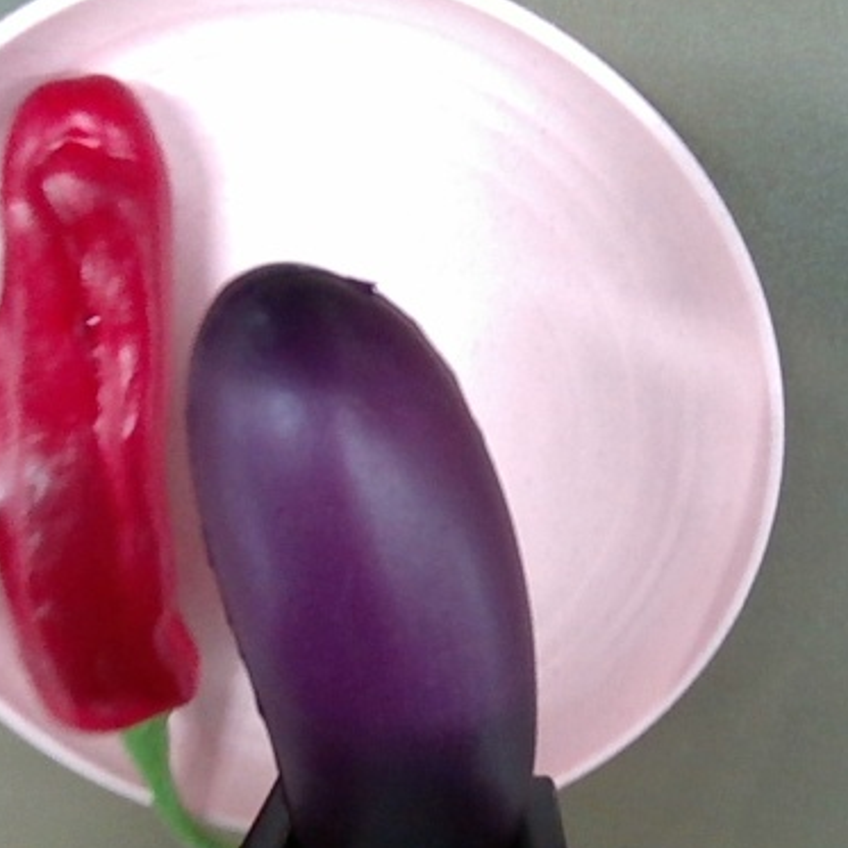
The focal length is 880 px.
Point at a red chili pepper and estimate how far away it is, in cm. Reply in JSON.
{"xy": [78, 401], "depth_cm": 16.8}
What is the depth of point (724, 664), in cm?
24.0
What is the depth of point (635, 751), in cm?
25.3
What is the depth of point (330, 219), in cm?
18.3
